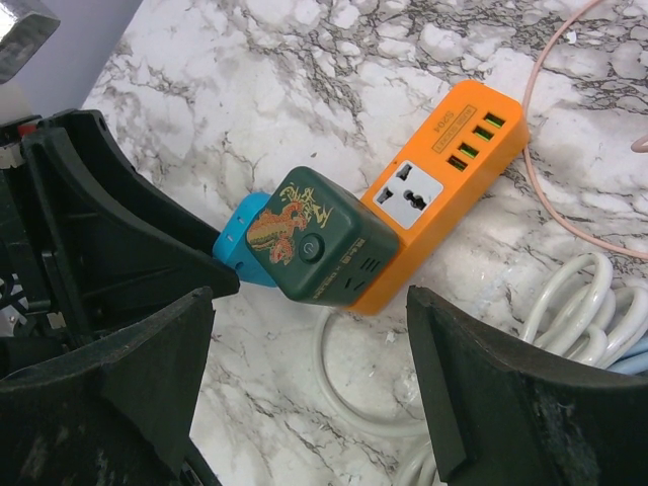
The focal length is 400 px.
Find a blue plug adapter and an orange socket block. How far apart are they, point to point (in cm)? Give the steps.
Blue plug adapter: pixel (230, 250), depth: about 23.4 cm
Orange socket block: pixel (476, 132), depth: about 23.2 cm
Difference in the image plane: about 16.0 cm
Depth difference = 23.4 - 23.2 = 0.2 cm
Total distance = sqrt(difference in the image plane^2 + depth difference^2) = sqrt(16.0^2 + 0.2^2) = 16.0 cm
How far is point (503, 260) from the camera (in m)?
0.242
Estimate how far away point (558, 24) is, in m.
0.252
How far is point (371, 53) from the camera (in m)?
0.313
